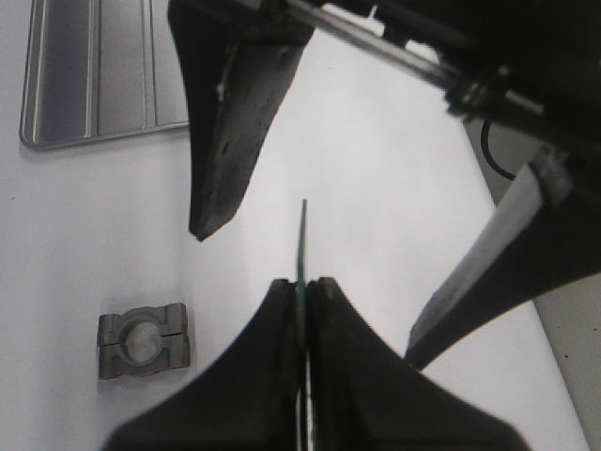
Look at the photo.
Which is closest to the camera between the surface at <459, 222> and the surface at <199, 169>? Reply in plain English.
The surface at <199, 169> is nearer the lens.
Has the surface at <395, 28> got more than 2.5 inches of space between it and the camera? (yes/no)
Yes.
which one is more distant the surface at <132, 69> or the surface at <177, 347>
Reply in plain English.
The surface at <132, 69> is deeper.
Could you estimate how far the surface at <581, 359> is from the camera? Give it in inches. Reply in plain English.
The depth is 10.9 inches.
Camera-to-surface at <56, 148> range? Give it in inches. Reply in plain English.
Roughly 13.5 inches.
